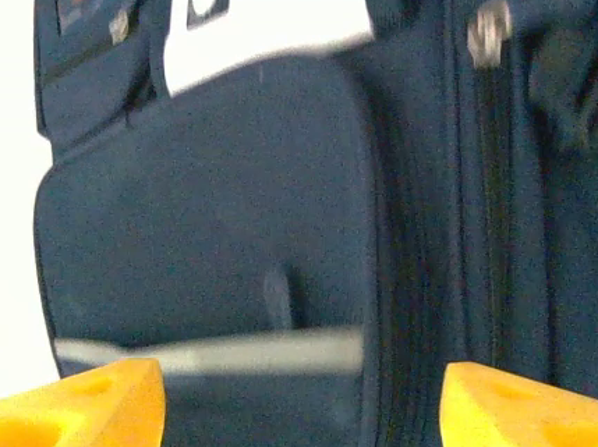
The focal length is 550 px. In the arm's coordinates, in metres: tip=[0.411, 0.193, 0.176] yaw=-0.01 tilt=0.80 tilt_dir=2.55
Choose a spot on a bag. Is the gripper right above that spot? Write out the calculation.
Bag: pixel (432, 194)
Going straight down, the gripper lands at: (489, 297)
Error right in the image ≈ -0.018 m
Error up in the image ≈ 0.029 m
Image right, in the arm's axes = (cos(yaw), sin(yaw)) = (cos(-0.01), sin(-0.01)) = (1.000, -0.010)
Image up, in the arm's axes = (-sin(yaw), cos(yaw)) = (0.010, 1.000)
Move = error right × image right + error up × image up = -0.018 × (1.000, -0.010) + 0.029 × (0.010, 1.000) = (-0.018, 0.029) m
Goal = tip + move = (0.411, 0.193) + (-0.018, 0.029) = (0.393, 0.222) m
Distance to move = √((-0.018)² + 0.029²) = 0.034 m
Lined up (within 0.02 m)? 0.034 ≥ 0.02, so no
